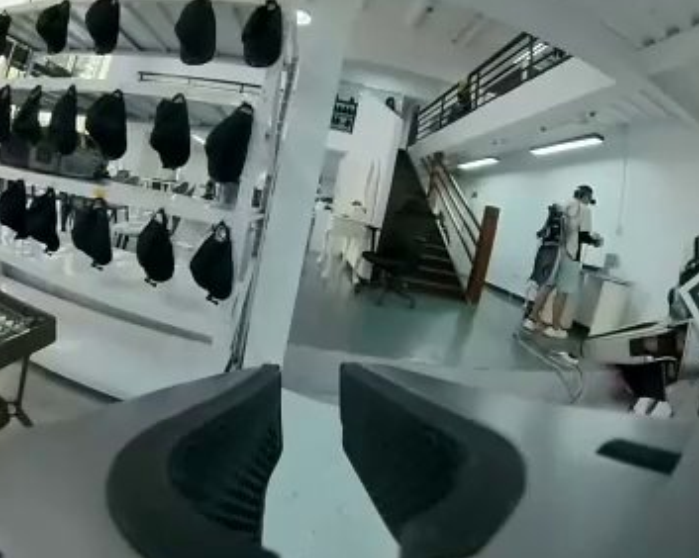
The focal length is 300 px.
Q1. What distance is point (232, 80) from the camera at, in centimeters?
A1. Approx. 511.0 centimeters

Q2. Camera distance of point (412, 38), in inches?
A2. Approx. 237.3 inches

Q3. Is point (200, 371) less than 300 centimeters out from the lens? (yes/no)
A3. Yes

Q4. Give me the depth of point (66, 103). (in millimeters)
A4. Approx. 710 millimeters

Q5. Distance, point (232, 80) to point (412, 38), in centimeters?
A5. Approx. 461.3 centimeters

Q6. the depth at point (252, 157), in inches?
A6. Approx. 36.1 inches

